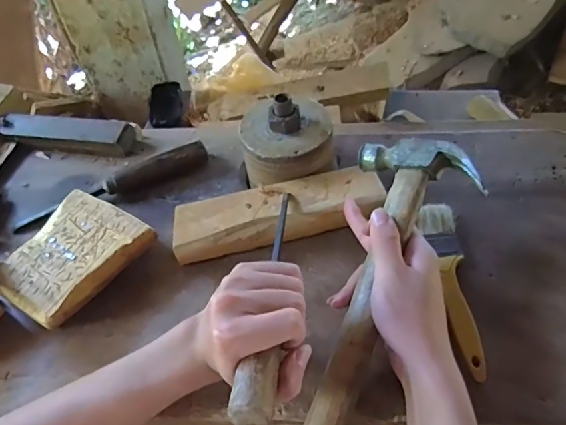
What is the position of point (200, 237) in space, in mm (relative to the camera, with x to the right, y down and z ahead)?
(-81, 25, 450)

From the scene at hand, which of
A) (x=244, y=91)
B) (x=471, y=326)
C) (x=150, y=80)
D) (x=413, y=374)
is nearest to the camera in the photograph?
(x=413, y=374)

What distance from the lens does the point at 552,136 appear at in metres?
0.544

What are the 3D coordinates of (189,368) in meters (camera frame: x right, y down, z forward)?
(-0.074, 0.123, 0.359)

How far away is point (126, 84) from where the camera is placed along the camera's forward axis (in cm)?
84.4

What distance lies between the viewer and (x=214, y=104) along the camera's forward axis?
78.3cm

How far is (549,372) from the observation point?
376 mm

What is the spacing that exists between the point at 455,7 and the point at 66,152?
1.493m

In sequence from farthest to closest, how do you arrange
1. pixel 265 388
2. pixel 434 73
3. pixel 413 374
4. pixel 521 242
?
pixel 434 73, pixel 521 242, pixel 413 374, pixel 265 388

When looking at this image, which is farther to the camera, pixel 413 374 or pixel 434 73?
pixel 434 73

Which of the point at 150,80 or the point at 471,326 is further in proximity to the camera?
the point at 150,80

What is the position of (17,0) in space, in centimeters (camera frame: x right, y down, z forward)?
(-51.5, -41.1, 88.5)

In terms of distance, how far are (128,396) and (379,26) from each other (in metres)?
1.998

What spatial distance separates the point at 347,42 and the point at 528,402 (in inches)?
78.54

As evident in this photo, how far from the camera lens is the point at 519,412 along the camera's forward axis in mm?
362

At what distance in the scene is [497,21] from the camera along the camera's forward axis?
5.045ft

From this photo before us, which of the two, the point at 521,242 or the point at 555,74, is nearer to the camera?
the point at 521,242

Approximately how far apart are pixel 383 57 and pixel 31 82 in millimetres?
1125

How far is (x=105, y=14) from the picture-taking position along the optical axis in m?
0.736

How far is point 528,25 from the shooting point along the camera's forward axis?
1.488m

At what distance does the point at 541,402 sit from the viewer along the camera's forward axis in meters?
0.360

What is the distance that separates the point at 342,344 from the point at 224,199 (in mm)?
198

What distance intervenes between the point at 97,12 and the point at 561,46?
60.99 inches
